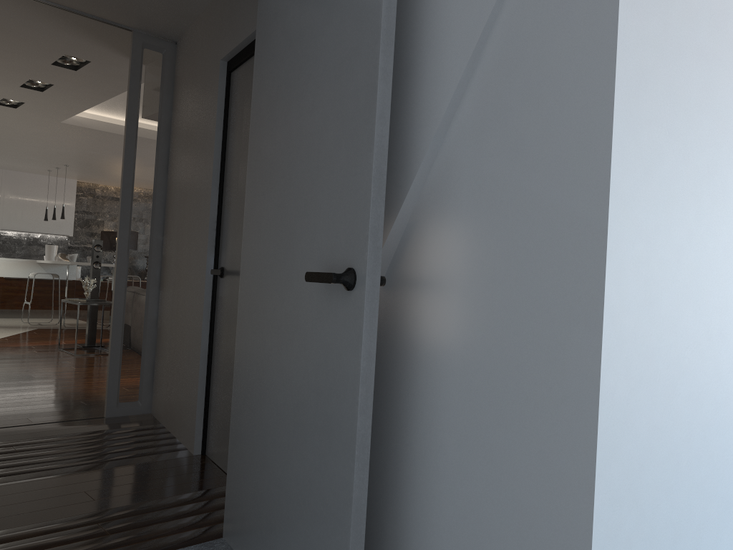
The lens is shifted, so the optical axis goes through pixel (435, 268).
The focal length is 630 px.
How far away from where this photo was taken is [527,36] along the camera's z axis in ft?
4.54

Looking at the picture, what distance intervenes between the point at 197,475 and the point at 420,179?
2.09m

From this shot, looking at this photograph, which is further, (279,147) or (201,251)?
(201,251)

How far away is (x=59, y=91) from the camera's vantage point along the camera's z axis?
5637 millimetres

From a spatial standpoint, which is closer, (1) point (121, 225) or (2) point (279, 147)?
(2) point (279, 147)

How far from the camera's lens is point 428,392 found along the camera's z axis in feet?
5.28

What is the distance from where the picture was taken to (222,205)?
334 cm

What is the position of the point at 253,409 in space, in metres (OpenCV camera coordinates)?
(-0.62, 0.47, 2.12)

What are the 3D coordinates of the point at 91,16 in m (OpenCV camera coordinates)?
(-2.12, -1.55, 3.89)

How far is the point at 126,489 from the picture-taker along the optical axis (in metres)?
2.73

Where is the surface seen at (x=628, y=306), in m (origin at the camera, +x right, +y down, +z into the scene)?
(0.37, 0.07, 1.21)

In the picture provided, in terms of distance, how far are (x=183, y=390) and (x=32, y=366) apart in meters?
3.24

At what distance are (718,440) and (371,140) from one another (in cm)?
107

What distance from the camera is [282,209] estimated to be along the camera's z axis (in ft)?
6.62

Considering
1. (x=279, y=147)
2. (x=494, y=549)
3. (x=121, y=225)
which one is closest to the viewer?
(x=494, y=549)

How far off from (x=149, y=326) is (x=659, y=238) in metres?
3.77

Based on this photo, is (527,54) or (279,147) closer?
(527,54)

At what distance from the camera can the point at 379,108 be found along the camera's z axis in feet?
5.13

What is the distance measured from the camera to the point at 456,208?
5.12 feet

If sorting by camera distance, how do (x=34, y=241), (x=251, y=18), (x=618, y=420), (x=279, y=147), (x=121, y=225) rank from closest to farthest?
(x=618, y=420)
(x=279, y=147)
(x=251, y=18)
(x=121, y=225)
(x=34, y=241)

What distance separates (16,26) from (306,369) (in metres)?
3.85

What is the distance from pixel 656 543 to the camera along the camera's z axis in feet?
4.18

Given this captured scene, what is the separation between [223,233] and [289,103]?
4.80 feet
